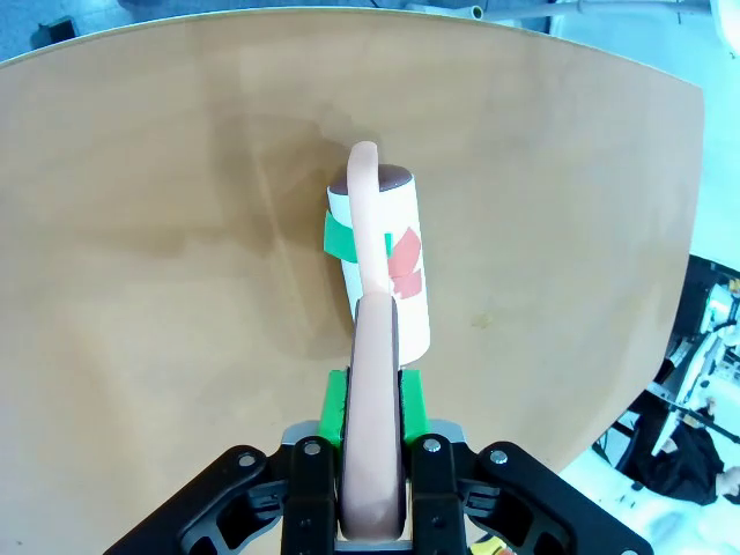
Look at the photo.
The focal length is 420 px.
Q: Report the point-to-point distance between the spot at (81, 348) and the red scrap at pixel (405, 260). In centimeters, please. Roughly is fine. Just the number.
A: 16
Q: Okay, the red scrap at pixel (405, 260) versus the spot at (286, 522): which one's closer to the camera?
A: spot at (286, 522)
Q: What's the distance between the green scrap at pixel (337, 237) and the spot at (302, 279) in centimeters? Roughly is fine. Just the number.
A: 4
Q: Estimate the distance between the camera and the spot at (58, 252). In centimeters, please. Roughly is fine. Just the number.
A: 15
Q: the spot at (301, 65) vs the spot at (128, 150), which is further away
A: spot at (301, 65)
